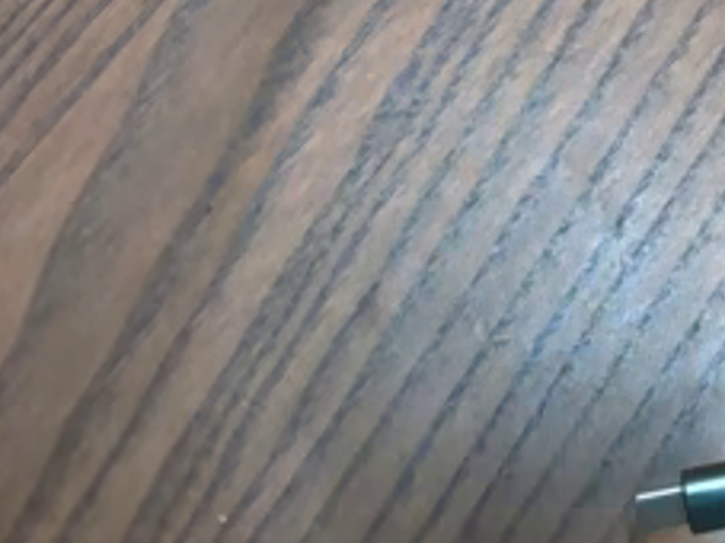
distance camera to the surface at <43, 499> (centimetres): 18
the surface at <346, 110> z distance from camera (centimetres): 19
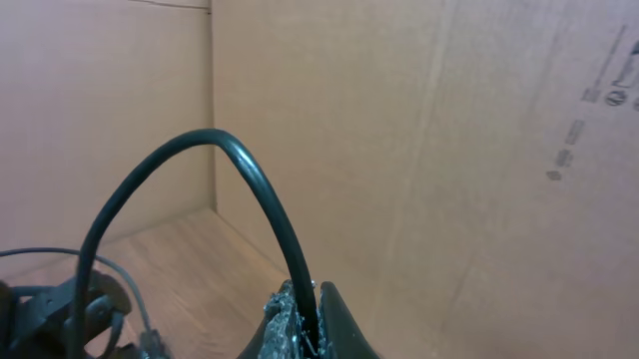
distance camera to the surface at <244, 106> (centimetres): 87
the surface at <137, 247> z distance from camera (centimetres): 97
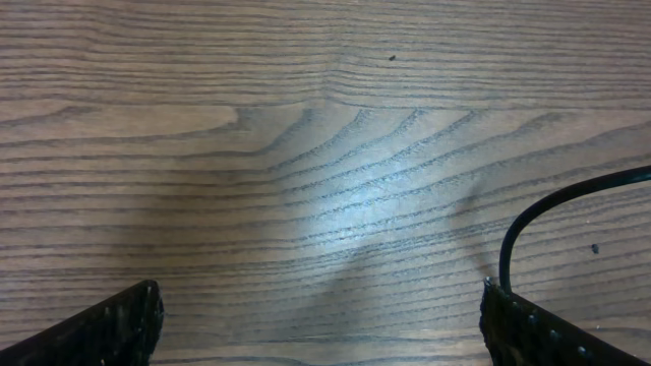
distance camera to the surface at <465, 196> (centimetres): 18
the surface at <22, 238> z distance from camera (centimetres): 16
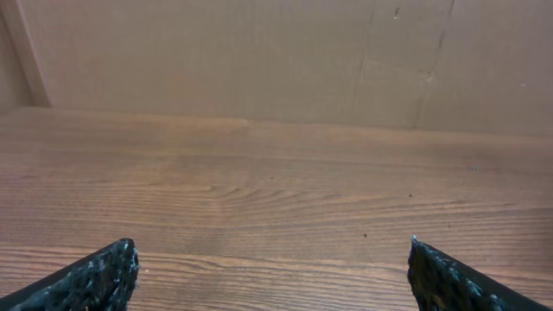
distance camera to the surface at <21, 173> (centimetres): 41
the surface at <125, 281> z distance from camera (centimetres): 9
